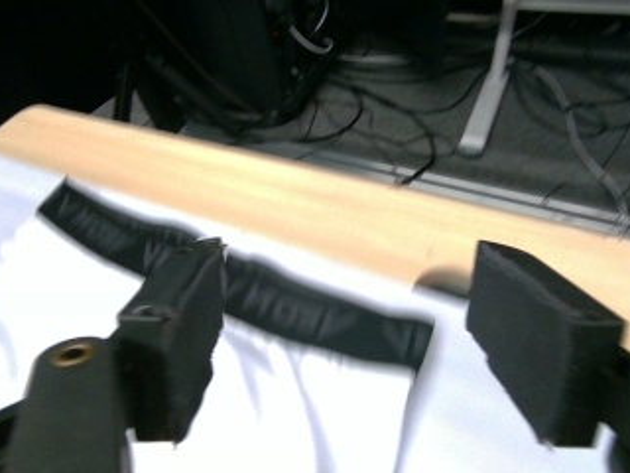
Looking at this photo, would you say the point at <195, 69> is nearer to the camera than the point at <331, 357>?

No

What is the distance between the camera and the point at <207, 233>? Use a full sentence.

From the viewpoint of this photo, the point at <207, 233> is 323 mm away.

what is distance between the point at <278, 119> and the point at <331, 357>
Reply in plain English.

Straight-line distance, the point at <278, 119> to the point at <331, 357>: 1355 mm.

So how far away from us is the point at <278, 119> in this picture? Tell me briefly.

The depth of the point at <278, 119> is 1507 mm.

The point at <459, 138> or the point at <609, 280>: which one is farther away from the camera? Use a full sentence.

Of the point at <459, 138> and the point at <609, 280>, the one sitting further away is the point at <459, 138>.

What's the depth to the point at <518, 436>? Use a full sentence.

The photo places the point at <518, 436> at a depth of 211 mm.

